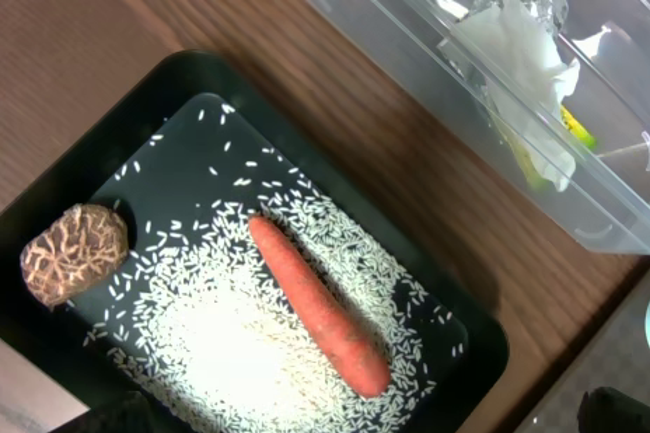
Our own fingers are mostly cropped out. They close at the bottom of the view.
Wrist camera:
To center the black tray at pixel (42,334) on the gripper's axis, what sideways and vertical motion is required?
Left: 19.0 centimetres; down: 8.7 centimetres
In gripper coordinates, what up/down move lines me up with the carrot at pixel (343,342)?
Down: 9.8 centimetres
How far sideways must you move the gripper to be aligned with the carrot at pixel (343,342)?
Left: 1.3 centimetres
